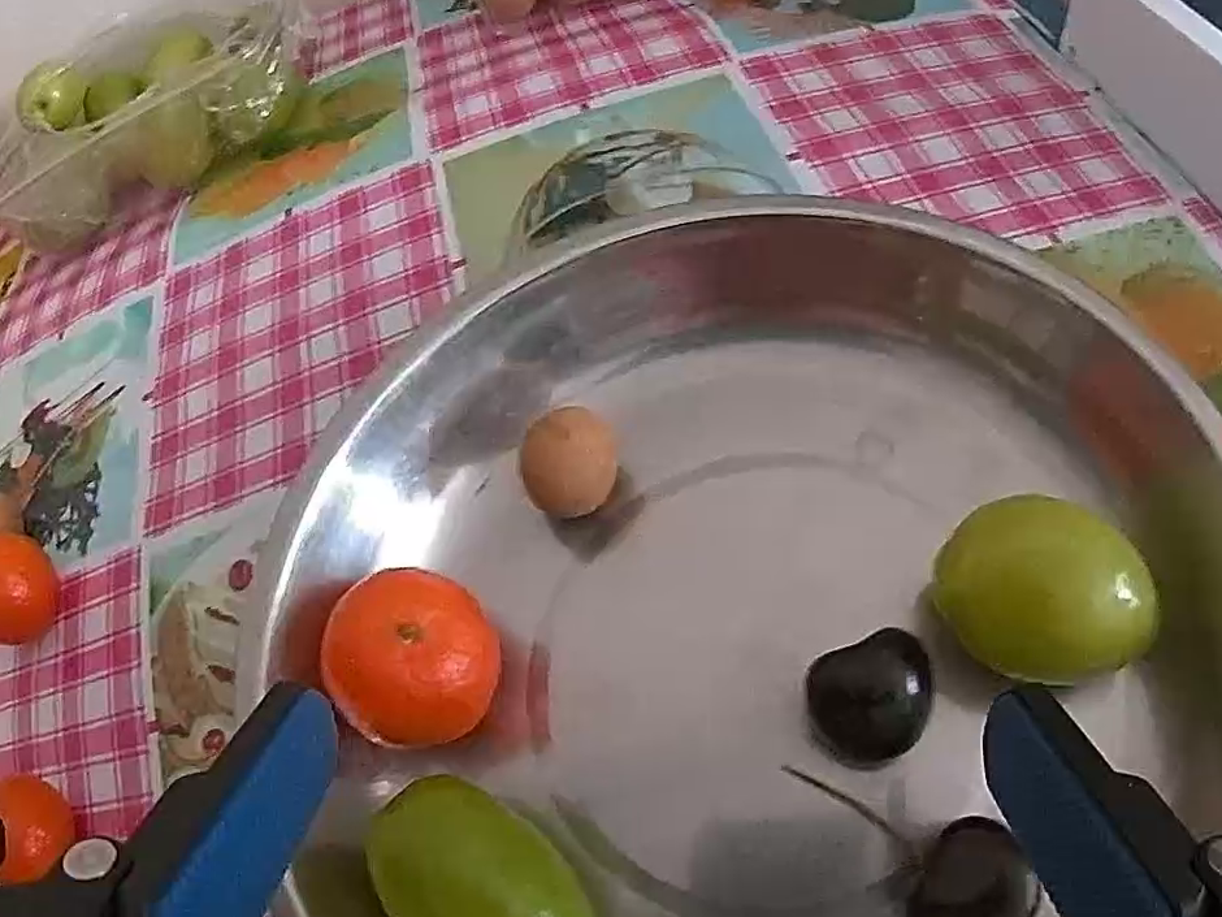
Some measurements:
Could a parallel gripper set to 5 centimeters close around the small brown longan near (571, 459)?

Yes

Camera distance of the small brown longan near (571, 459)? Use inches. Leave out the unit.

7.4

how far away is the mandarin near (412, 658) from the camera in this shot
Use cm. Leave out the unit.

15.4

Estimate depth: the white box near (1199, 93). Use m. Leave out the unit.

0.209

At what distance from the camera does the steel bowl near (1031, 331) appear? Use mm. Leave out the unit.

184

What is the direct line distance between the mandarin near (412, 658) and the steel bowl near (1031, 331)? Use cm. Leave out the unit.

16.5

